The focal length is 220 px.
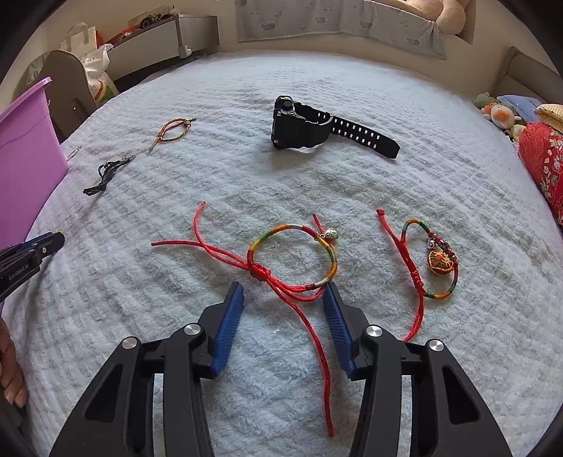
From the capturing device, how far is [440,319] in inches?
4.05

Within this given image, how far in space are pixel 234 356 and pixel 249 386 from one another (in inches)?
0.68

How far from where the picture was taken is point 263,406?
3.20 inches

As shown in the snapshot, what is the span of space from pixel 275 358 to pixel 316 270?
0.180 feet

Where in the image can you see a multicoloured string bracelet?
(299,260)

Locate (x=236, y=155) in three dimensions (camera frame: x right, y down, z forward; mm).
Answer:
(-43, -80, 191)

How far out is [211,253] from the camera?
128 millimetres

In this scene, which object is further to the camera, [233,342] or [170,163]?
[170,163]

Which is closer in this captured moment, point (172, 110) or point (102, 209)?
point (102, 209)

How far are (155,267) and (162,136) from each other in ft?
0.662

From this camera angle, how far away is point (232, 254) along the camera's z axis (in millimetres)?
129

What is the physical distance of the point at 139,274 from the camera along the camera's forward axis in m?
0.120

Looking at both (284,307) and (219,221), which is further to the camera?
(219,221)

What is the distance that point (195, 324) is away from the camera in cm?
7.8

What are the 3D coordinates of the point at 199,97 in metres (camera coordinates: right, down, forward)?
(-0.153, -0.261, 0.313)

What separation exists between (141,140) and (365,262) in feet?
1.025

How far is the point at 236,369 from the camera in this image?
91mm

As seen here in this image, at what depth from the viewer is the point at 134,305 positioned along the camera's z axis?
10.8 cm
